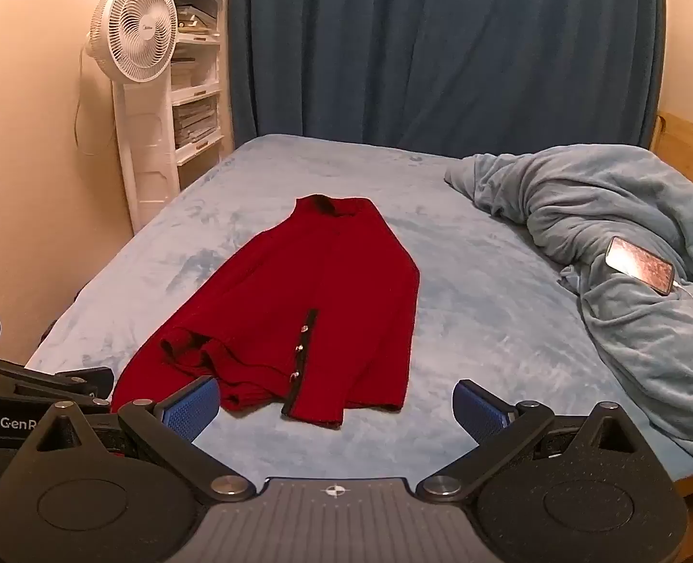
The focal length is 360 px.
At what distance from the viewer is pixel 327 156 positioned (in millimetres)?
1361

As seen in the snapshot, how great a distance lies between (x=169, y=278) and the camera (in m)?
0.621

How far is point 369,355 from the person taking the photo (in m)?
0.505

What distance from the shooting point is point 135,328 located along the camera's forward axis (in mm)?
501

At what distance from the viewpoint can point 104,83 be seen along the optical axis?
3.047 ft

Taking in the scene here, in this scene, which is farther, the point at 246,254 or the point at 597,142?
the point at 597,142

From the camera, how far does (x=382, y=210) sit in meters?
0.972

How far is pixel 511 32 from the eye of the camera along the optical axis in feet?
3.775

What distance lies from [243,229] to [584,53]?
1676 mm

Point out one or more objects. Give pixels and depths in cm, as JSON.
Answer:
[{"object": "crumpled blue blanket", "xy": [624, 318], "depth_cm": 51.4}, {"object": "cardigan", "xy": [302, 301], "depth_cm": 56.1}, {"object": "white fan", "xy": [133, 36], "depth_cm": 68.9}]

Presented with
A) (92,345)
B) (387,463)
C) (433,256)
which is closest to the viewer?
(387,463)

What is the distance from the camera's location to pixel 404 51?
1321 mm

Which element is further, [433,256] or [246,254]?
[433,256]

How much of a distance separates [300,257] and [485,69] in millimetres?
1271

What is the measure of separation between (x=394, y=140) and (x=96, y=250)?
1356 millimetres

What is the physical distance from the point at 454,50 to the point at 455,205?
2.509 ft

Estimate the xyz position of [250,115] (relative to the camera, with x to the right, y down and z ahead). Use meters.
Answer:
(-0.444, -0.785, 1.514)

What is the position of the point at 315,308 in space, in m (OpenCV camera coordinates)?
(-0.047, 0.041, 0.550)
